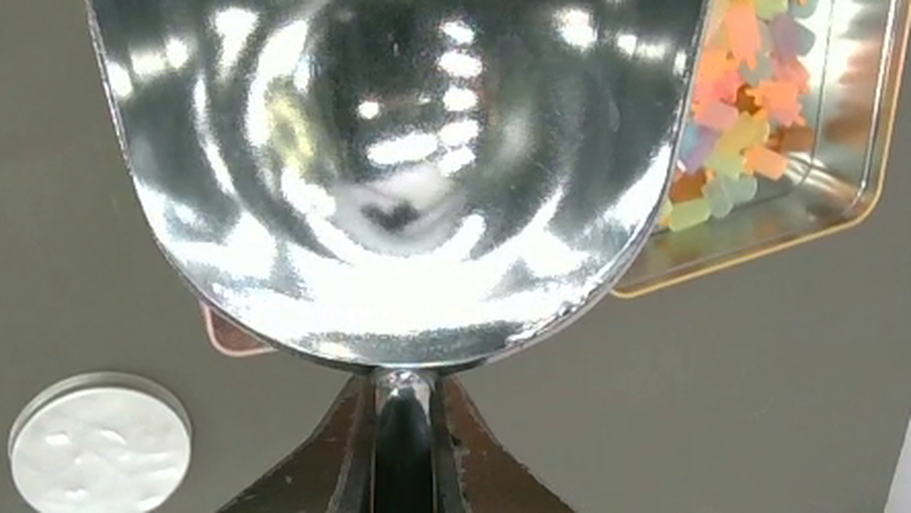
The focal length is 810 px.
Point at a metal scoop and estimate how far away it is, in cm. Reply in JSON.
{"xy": [399, 9], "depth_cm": 8.5}
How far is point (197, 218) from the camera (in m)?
0.095
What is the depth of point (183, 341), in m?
0.399
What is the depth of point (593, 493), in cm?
55.9
